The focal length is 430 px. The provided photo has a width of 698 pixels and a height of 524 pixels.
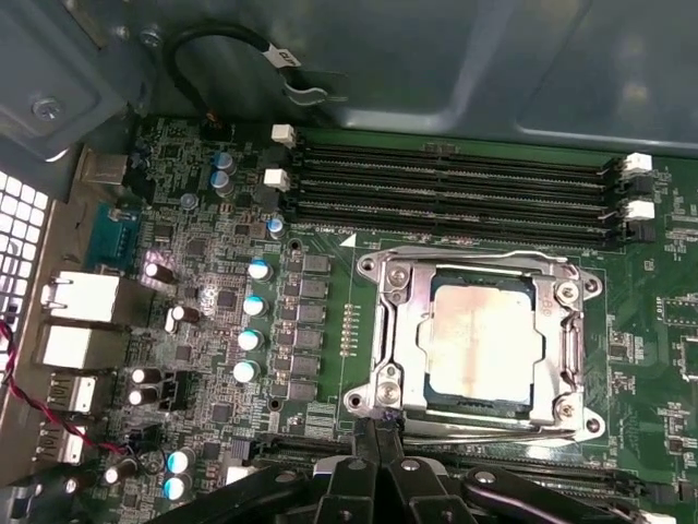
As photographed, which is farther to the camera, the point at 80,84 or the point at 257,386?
the point at 257,386

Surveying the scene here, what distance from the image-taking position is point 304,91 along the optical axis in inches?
7.05

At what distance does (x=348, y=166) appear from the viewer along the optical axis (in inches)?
7.66

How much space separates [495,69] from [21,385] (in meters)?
0.20

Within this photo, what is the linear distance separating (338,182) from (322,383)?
88 mm

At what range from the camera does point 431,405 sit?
6.71 inches

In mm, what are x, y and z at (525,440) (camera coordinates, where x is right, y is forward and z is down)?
(70, 169, 68)

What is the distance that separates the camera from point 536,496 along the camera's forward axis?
0.10 m

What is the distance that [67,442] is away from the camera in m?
0.16

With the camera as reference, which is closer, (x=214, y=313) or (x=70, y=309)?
(x=70, y=309)

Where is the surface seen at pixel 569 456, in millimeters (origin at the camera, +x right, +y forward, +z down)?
(88, 169, 74)

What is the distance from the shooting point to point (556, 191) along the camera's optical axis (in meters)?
0.19

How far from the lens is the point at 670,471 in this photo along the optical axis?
0.17 meters

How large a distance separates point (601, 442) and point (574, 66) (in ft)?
0.47

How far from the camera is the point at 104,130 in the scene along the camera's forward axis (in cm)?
18.0

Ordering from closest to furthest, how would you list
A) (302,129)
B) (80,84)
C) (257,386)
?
(80,84) → (257,386) → (302,129)

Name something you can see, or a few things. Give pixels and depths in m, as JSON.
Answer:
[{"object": "cpu", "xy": [482, 342], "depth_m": 0.172}]
